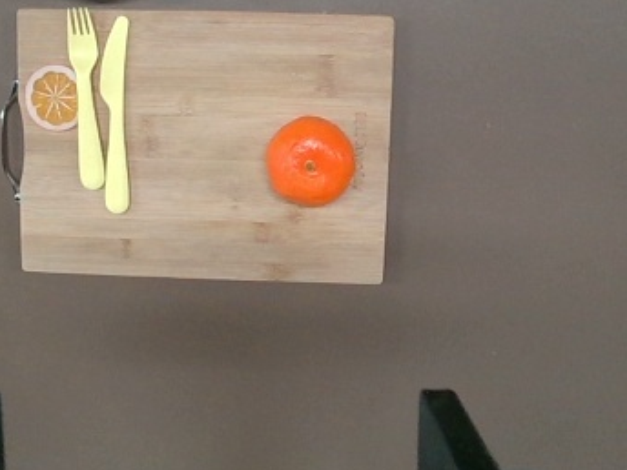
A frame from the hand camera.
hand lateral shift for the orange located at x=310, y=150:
right: 5 centimetres
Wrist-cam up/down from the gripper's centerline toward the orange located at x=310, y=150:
up
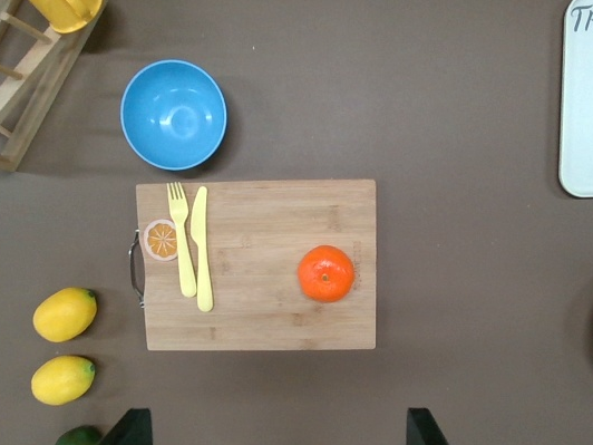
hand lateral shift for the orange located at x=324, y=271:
right: 3 centimetres
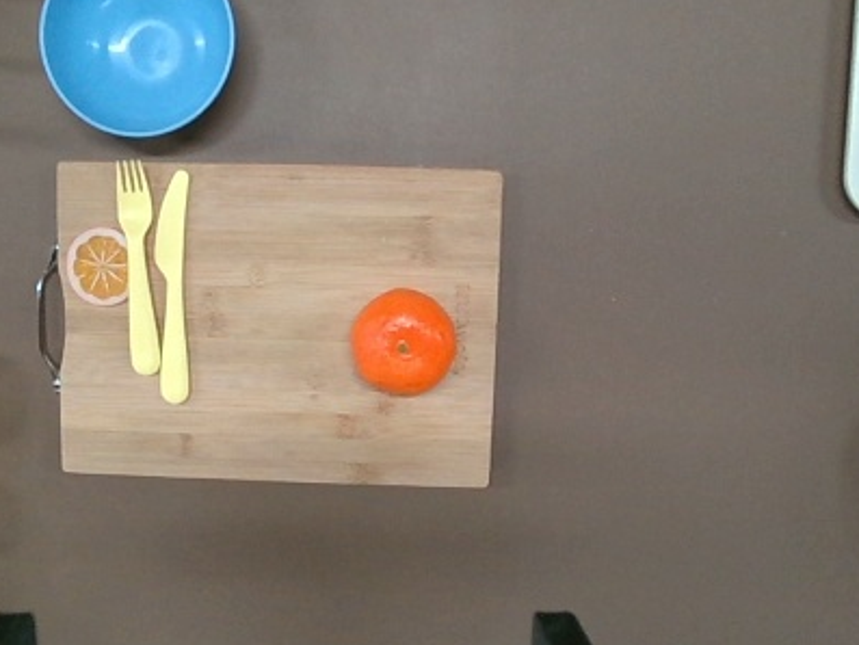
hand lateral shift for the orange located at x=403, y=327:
right: 5 centimetres
